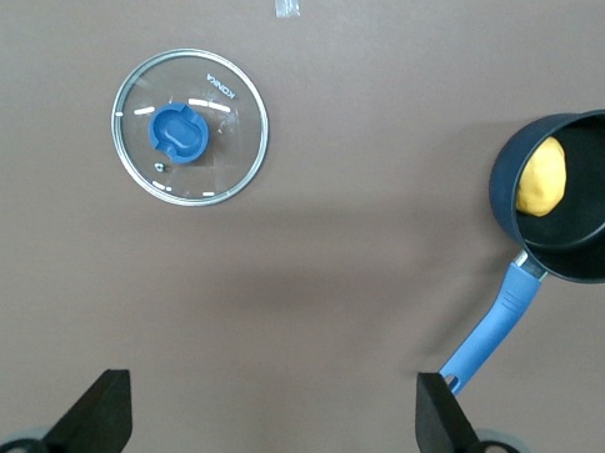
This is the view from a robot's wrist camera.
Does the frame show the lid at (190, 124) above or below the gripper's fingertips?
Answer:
above
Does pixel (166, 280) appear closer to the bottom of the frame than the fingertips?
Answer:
no
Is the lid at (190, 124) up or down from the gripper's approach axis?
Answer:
up
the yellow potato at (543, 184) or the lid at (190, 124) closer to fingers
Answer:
the lid
